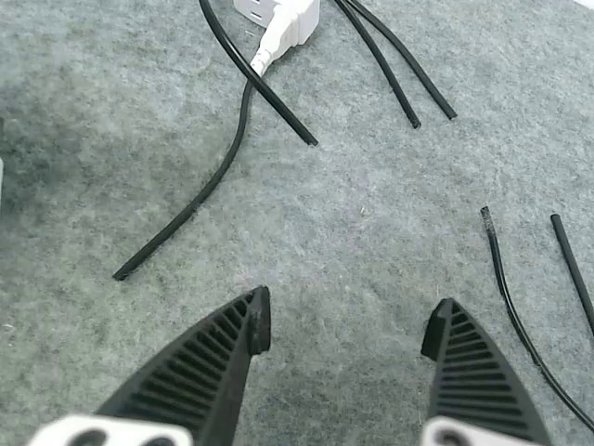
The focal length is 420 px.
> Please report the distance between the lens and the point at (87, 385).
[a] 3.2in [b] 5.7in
b
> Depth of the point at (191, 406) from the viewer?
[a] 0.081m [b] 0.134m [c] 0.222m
a
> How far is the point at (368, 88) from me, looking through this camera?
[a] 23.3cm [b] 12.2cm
a
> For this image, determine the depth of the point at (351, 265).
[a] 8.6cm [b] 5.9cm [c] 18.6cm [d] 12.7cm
c
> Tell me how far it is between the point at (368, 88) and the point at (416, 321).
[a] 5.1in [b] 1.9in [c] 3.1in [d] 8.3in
a
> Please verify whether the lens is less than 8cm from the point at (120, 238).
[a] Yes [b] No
b
